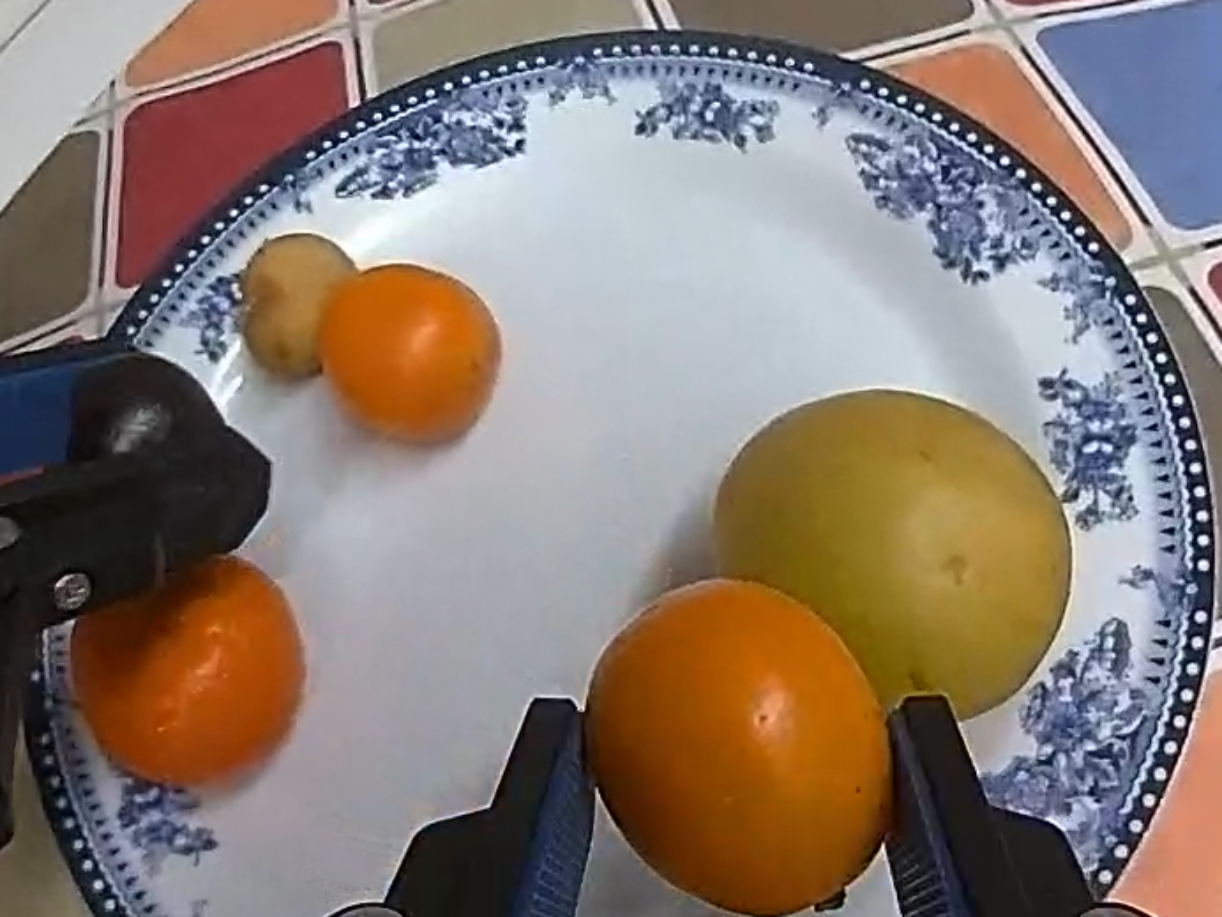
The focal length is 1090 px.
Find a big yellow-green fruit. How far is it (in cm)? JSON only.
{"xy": [901, 516], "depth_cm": 13.4}
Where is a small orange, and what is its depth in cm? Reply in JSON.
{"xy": [186, 675], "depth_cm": 14.7}
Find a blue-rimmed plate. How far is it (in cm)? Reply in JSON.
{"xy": [696, 230], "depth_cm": 21.3}
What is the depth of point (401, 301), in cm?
18.2
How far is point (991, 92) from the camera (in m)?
0.231
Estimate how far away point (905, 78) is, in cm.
23.6
